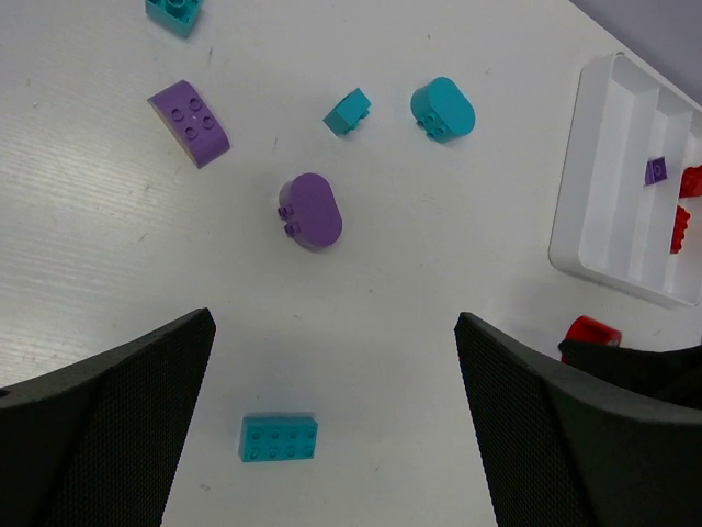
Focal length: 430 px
Q: If the arm picks up objects in order from the left of the image to the right, which does it grab first, the teal rounded lego seen at (442,110) or the purple curved brick seen at (310,214)?
A: the purple curved brick
Q: If we keep only the pixel columns to the right of the teal rounded lego seen at (442,110)'s center, is the purple curved brick seen at (310,214)'s center kept?
A: no
Q: If the items were numbered upward starting from the bottom of the picture, which of the purple curved brick seen at (310,214) or the teal rounded lego seen at (442,110) gets the smaller number?
A: the purple curved brick
